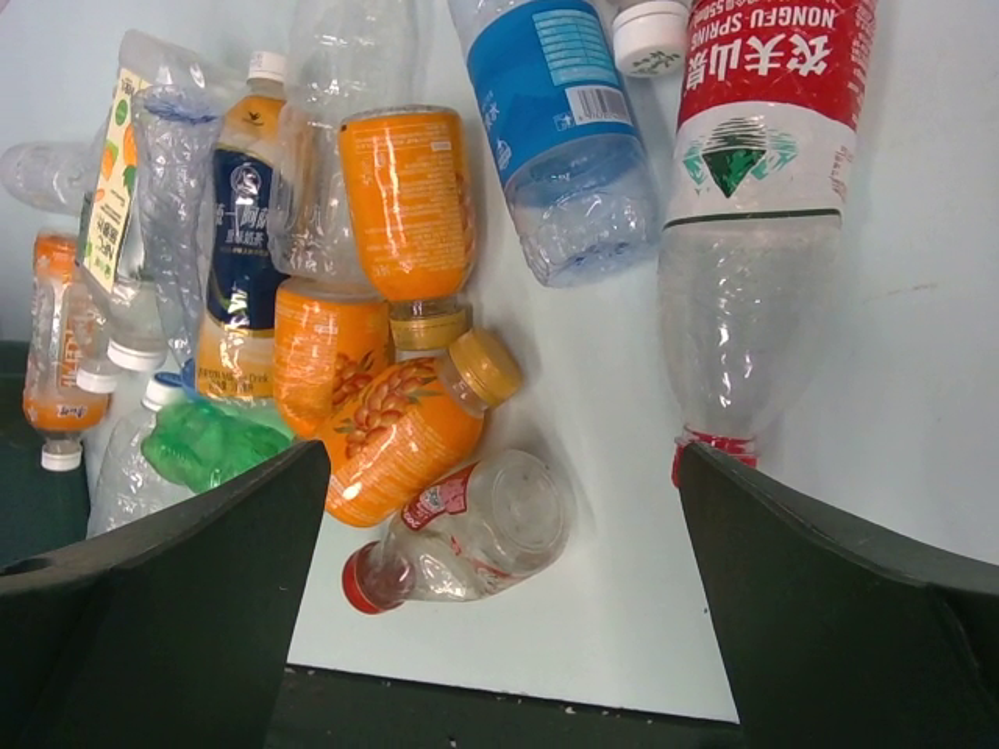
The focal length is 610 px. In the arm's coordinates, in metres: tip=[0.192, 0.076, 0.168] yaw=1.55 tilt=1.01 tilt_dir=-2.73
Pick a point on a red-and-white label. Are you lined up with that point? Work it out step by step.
Red-and-white label: at (775, 81)
Going straight down, the gripper lands at: (697, 410)
Offset right in the image ≈ 0.047 m
Offset up in the image ≈ 0.111 m
Image right, in the arm's axes = (cos(yaw), sin(yaw)) = (cos(1.55), sin(1.55)) = (0.021, 1.000)
Image up, in the arm's axes = (-sin(yaw), cos(yaw)) = (-1.000, 0.021)
Move = offset right × image right + offset up × image up = 0.047 × (0.021, 1.000) + 0.111 × (-1.000, 0.021) = (-0.110, 0.049) m
New position = tip + move = (0.192, 0.076) + (-0.110, 0.049) = (0.082, 0.125) m
Distance to move = √((-0.110)² + 0.049²) = 0.120 m
Lined up (within 0.02 m)? 0.120 ≥ 0.02, so no
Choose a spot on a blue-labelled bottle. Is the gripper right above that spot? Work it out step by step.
Blue-labelled bottle: at (550, 92)
Going straight down, the gripper lands at: (697, 410)
Offset right in the image ≈ -0.038 m
Offset up in the image ≈ 0.129 m
Image right, in the arm's axes = (cos(yaw), sin(yaw)) = (cos(1.55), sin(1.55)) = (0.021, 1.000)
Image up, in the arm's axes = (-sin(yaw), cos(yaw)) = (-1.000, 0.021)
Move = offset right × image right + offset up × image up = -0.038 × (0.021, 1.000) + 0.129 × (-1.000, 0.021) = (-0.130, -0.035) m
New position = tip + move = (0.192, 0.076) + (-0.130, -0.035) = (0.062, 0.041) m
Distance to move = √((-0.130)² + (-0.035)²) = 0.135 m
Lined up (within 0.02 m)? 0.135 ≥ 0.02, so no
